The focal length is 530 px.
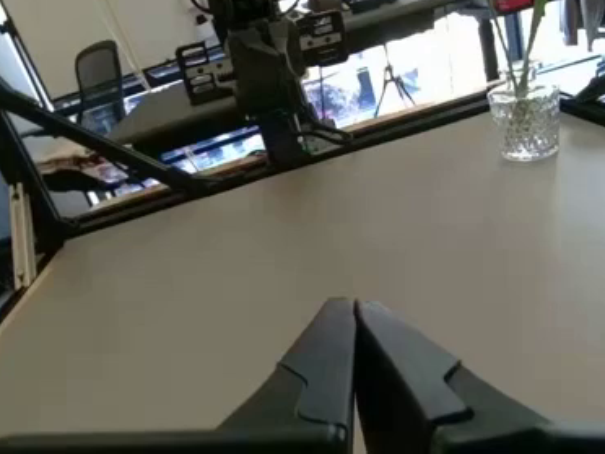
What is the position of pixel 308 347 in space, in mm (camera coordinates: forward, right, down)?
(80, 1, 18)

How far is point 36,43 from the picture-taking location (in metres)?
3.034

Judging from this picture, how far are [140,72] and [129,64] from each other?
76mm

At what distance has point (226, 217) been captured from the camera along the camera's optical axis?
67.7 centimetres

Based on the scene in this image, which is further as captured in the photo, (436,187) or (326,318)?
(436,187)

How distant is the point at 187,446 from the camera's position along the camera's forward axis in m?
0.035

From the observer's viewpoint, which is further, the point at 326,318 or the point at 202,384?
the point at 202,384

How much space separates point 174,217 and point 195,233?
0.310ft

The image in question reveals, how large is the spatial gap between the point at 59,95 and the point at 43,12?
0.456 metres

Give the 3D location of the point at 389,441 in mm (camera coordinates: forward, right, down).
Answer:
(77, 13, 32)

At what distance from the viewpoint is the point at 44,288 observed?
2.082ft

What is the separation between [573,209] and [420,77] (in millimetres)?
2741

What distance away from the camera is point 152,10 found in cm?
302.4

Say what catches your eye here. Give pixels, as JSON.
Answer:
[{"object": "clear cut-glass vase", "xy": [527, 121]}]

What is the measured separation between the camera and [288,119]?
0.734m

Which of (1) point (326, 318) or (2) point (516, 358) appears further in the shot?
(2) point (516, 358)

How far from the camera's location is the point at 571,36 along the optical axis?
3.376 metres

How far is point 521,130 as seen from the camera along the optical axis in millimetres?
564
